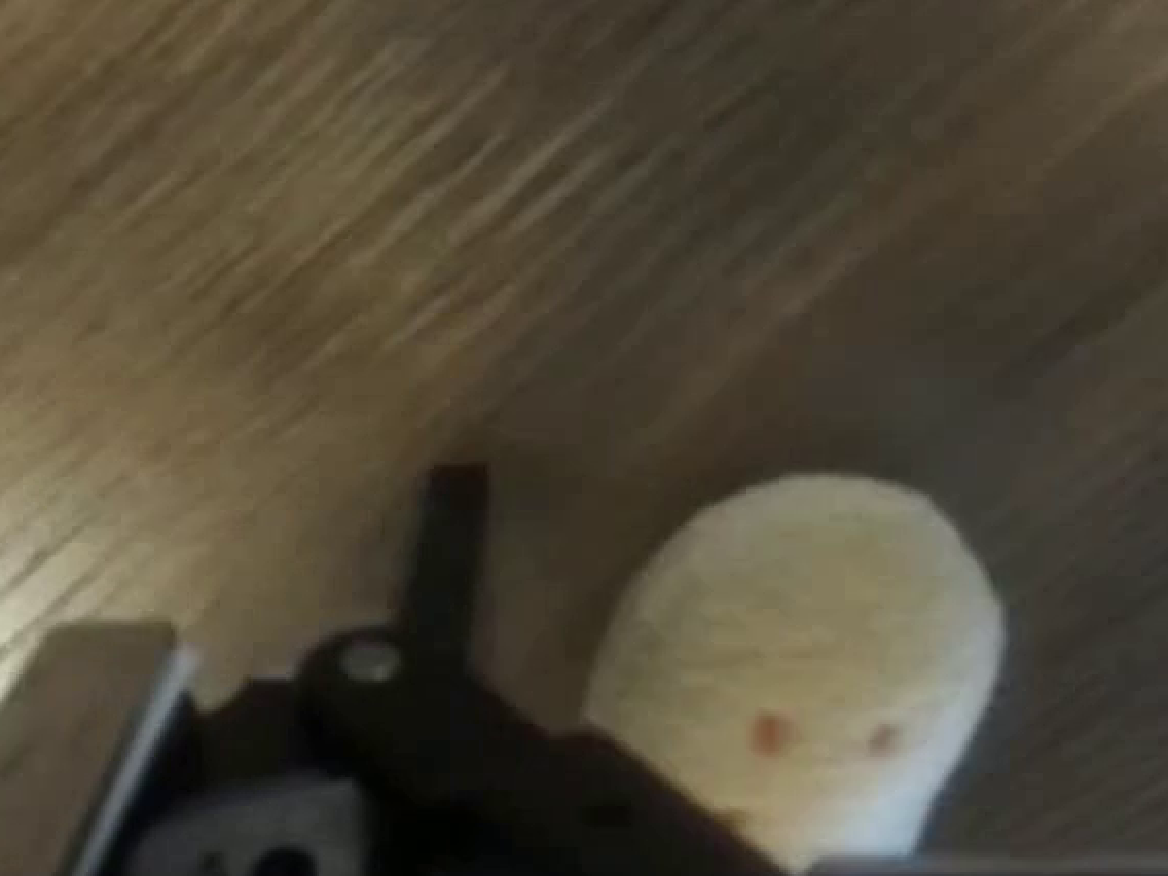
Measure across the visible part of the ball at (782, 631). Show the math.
Physical size ≈ 3.9 cm
Opposite edges: (662, 547), (963, 757)
Size in the image = √((963 - 662)² + (757 - 547)²) = 367 px
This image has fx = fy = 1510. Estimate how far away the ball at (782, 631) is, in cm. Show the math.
Depth = focal length × physical size / size in the image = 1510 × 3.9 / 367 = 16.0 cm
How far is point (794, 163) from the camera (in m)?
0.153
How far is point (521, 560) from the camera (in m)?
0.170
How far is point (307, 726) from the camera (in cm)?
11.3
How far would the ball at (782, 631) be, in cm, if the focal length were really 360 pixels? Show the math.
Depth = focal length × physical size / size in the image = 360 × 3.9 / 367 = 3.8 cm
